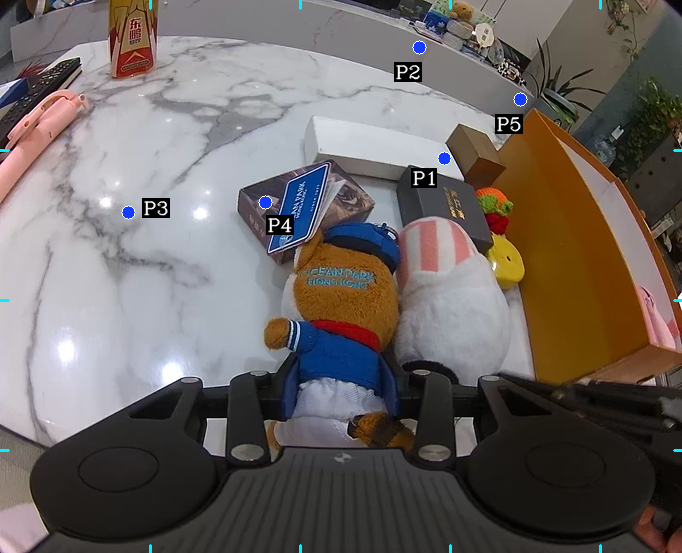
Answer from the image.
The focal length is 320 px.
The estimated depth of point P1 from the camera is 0.287 m.
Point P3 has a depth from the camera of 0.180 m.
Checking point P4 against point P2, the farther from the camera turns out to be point P2.
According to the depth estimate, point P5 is 1.285 m from the camera.
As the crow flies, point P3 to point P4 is 0.103 m.
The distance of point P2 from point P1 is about 1.363 m.
